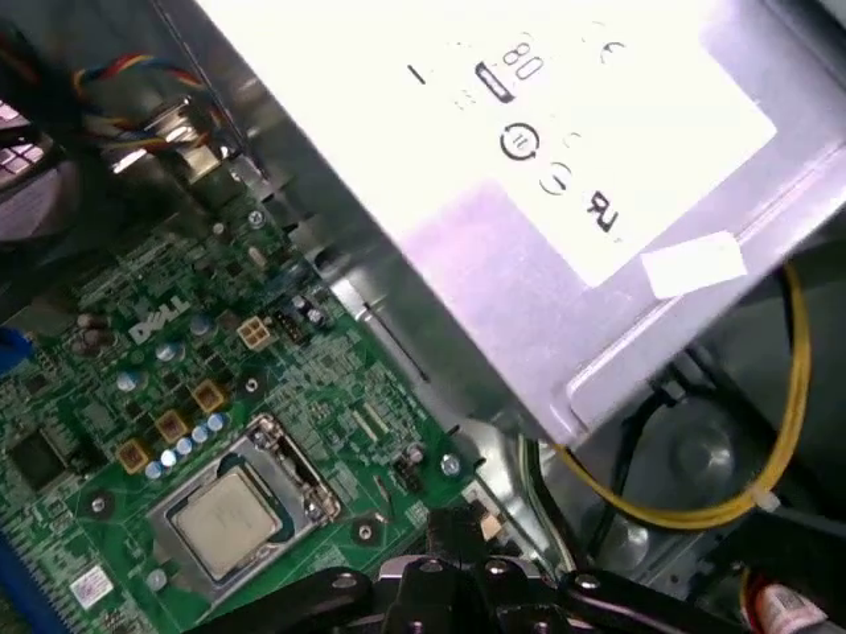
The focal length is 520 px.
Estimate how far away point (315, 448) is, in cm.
21.3
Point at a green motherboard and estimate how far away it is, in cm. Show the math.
Position in the image: (216, 441)
Endpoints: (32, 573), (356, 322)
Apparent size = sqrt((356 - 32)**2 + (573 - 322)**2) = 410 px
Real size ~ 15.9 cm
Depth = focal length * real size / apparent size = 520 * 15.9 / 410 = 20.2 cm
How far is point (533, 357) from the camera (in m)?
0.079
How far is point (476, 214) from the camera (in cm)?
8.2
